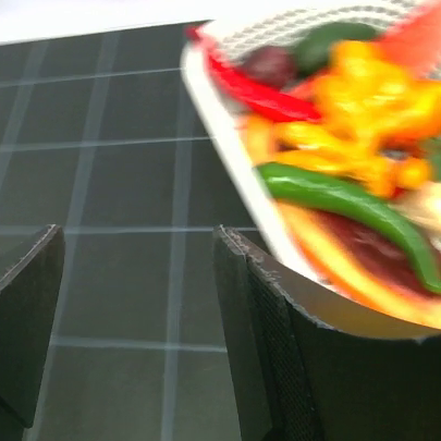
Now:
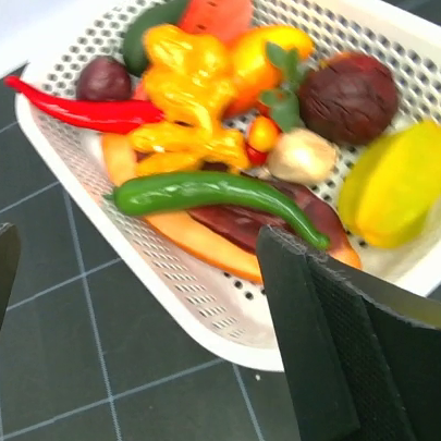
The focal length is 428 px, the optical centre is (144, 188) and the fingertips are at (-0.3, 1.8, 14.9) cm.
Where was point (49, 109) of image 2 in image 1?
[212, 72]
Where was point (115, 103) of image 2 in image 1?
[275, 92]
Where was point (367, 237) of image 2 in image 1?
out of view
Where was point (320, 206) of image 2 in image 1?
[439, 256]
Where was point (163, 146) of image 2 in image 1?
[317, 146]
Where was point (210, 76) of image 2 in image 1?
[382, 104]
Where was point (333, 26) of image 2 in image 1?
out of view
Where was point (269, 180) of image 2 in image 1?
[402, 215]
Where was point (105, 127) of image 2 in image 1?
[259, 109]
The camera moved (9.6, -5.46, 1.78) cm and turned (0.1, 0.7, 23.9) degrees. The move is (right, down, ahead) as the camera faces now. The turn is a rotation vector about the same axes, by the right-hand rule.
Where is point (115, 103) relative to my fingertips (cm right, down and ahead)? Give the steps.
In image 1: (275, 92)
Lens distortion: small
With the camera's turn undone = (275, 92) rotated by (-0.1, -0.7, -23.9) degrees = (220, 49)
Disparity in x = 220 - 115 = 105 px
Pixels from centre = 220 - 144 = 76 px
Depth = (focal length * move right - pixels from centre * move ahead) / disparity = (428 * 9.6 - 76 * 1.78) / 105 = (4108.8 - 135.28) / 105 = 3973.52 / 105 = 37.8 cm
Right of the camera = (x - centre x) * depth / focal length = (115 - 144) * 37.8 / 428 = -2.6 cm
Down from the camera = (y - centre y) * depth / focal length = (103 - 188) * 37.8 / 428 = -7.5 cm
Offset = (right, down, depth) - fingertips = (-2.6, -7.5, 37.8) - (-0.3, 1.8, 14.9) = (-2.3, -9.3, 22.9) cm
Is that point where the fingertips would close? no
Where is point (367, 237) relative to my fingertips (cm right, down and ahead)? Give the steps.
In image 1: out of view, so can't triangulate
Depth by eye ≈ 27.4 cm
Right of the camera = (x - centre x) * depth / focal length = (367 - 144) * 27.4 / 428 = 14.3 cm
Down from the camera = (y - centre y) * depth / focal length = (237 - 188) * 27.4 / 428 = 3.1 cm
Offset = (right, down, depth) - fingertips = (14.3, 3.1, 27.4) - (-0.3, 1.8, 14.9) = (14.6, 1.3, 12.5) cm
Is that point where the fingertips would close? no
